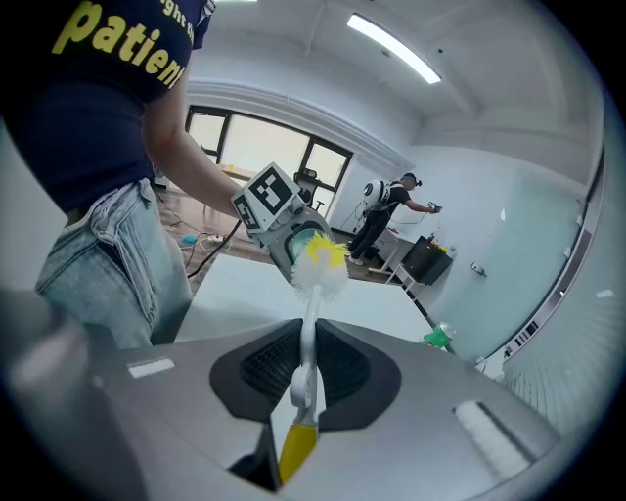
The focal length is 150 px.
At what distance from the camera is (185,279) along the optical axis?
0.260 meters

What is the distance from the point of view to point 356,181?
305.9 cm

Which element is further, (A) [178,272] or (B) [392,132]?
(B) [392,132]

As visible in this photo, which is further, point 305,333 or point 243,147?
point 243,147

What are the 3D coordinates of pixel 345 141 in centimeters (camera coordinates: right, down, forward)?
(72.2, -219.1, 264.7)

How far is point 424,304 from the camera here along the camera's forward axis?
5.772 feet

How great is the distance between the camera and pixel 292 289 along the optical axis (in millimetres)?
433

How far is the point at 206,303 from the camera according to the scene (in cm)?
28.9

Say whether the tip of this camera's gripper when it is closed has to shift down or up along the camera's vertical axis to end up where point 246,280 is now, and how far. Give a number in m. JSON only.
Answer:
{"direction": "down", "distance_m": 0.045}

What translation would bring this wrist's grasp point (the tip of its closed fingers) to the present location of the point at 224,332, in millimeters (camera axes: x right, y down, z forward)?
(-174, 127, 149)

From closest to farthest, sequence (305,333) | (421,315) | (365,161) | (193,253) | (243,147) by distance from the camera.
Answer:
(305,333)
(421,315)
(193,253)
(243,147)
(365,161)

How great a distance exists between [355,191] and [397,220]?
114.3 centimetres

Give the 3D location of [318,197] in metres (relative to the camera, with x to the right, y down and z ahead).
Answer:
(0.165, -1.135, 3.294)

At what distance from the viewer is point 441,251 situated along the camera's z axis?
1.458 meters

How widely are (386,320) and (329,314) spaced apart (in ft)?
0.723

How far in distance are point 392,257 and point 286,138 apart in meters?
3.144

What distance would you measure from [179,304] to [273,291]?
0.780ft

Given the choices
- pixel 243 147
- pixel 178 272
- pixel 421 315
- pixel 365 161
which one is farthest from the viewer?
pixel 365 161

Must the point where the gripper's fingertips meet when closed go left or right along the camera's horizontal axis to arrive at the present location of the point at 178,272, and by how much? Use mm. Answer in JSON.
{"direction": "left", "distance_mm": 261}

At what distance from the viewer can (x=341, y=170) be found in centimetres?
306.4

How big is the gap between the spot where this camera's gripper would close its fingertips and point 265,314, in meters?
0.272

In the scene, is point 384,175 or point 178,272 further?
point 384,175

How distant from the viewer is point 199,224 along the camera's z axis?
5.959 feet

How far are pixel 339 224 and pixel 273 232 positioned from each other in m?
3.401

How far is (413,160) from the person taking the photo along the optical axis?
2451 millimetres

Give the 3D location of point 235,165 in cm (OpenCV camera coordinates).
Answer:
(-159.6, -169.1, 266.4)

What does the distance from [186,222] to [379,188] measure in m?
2.901
